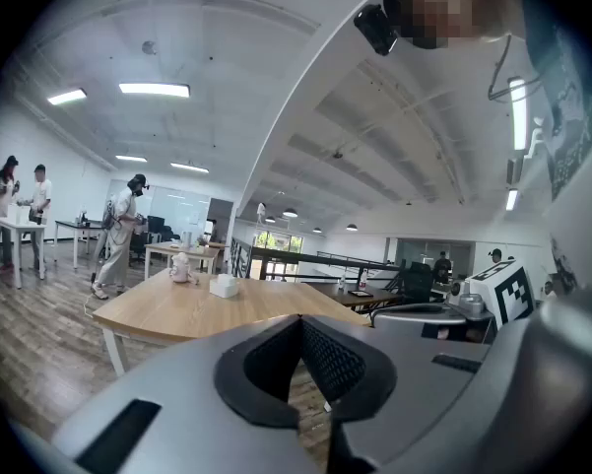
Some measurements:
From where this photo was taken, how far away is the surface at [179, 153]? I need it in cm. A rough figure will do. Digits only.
408
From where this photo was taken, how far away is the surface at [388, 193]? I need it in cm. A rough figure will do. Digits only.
477
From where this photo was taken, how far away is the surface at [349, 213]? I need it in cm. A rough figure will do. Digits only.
665
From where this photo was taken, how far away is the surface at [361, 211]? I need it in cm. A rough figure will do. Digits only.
636
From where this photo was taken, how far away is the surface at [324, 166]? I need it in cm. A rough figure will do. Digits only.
427
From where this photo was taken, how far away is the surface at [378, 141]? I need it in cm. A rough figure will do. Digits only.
276
